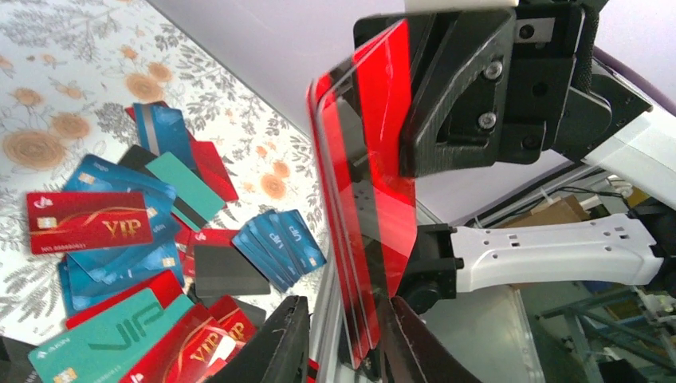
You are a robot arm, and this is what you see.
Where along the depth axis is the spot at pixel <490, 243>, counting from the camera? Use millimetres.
About 379 mm
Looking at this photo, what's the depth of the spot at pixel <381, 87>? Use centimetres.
About 8.1 cm
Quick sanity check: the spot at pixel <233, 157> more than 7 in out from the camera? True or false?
True
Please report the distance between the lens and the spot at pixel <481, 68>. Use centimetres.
About 12.3 cm
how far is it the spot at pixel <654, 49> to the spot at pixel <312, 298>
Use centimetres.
About 56.6 cm
